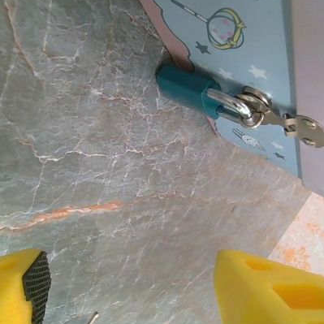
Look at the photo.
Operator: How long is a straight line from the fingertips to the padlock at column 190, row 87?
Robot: Roughly 7.3 cm.
